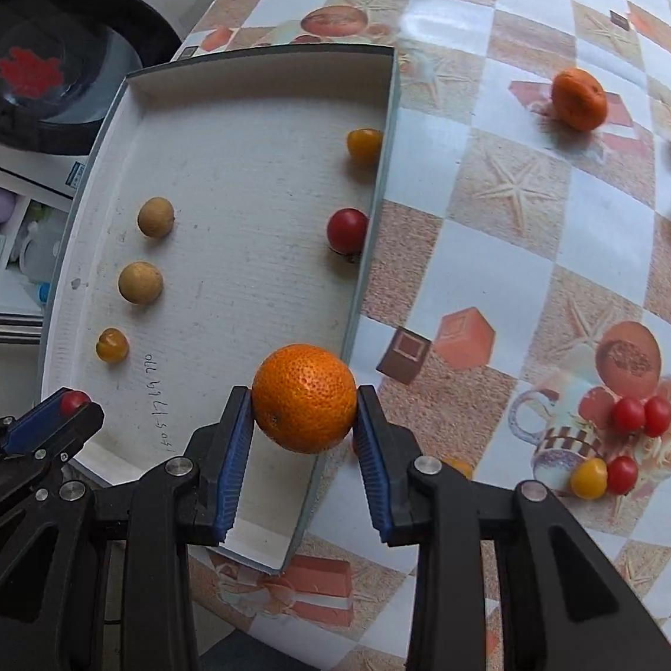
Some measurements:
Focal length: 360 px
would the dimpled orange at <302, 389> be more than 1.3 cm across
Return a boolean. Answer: True
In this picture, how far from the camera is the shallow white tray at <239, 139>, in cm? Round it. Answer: 22 cm
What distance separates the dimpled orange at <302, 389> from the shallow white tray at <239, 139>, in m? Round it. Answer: 0.18 m
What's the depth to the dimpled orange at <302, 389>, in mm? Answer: 102 mm
